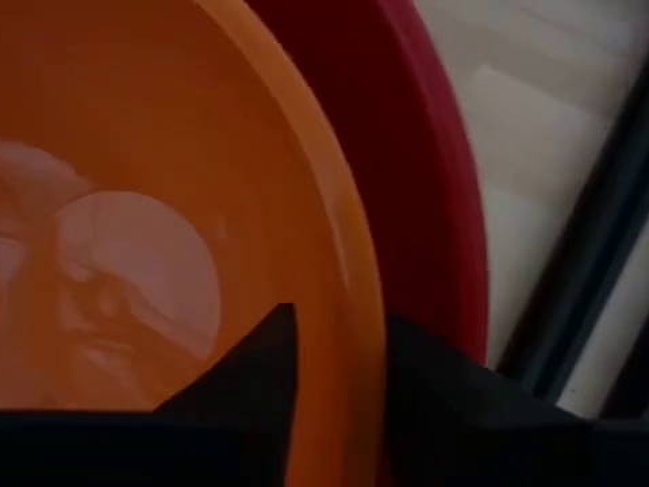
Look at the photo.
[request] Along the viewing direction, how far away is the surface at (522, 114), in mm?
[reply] It's about 209 mm away.
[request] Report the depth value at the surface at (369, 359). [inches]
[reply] The depth is 3.4 in.
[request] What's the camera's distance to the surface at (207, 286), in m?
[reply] Roughly 0.156 m from the viewpoint.
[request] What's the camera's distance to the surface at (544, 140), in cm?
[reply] It's about 21.0 cm away.
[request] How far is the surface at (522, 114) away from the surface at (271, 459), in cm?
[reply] Roughly 19.6 cm in a straight line.
